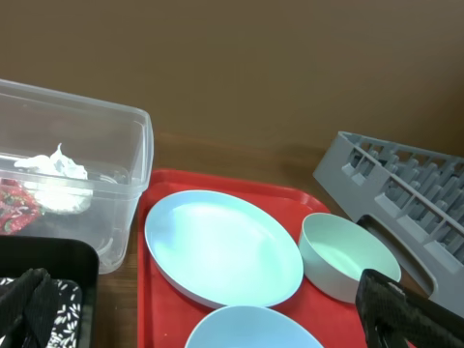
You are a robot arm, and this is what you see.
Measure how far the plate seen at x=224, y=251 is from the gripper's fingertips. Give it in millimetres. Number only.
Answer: 279
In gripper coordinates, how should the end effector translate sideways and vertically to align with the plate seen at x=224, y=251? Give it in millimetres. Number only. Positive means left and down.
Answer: -20, 171
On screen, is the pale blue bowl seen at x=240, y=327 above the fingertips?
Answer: no
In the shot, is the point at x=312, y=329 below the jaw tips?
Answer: yes
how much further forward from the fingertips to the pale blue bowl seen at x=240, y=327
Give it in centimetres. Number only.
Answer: 10.2
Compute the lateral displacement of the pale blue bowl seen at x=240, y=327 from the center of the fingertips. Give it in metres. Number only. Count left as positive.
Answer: -0.027
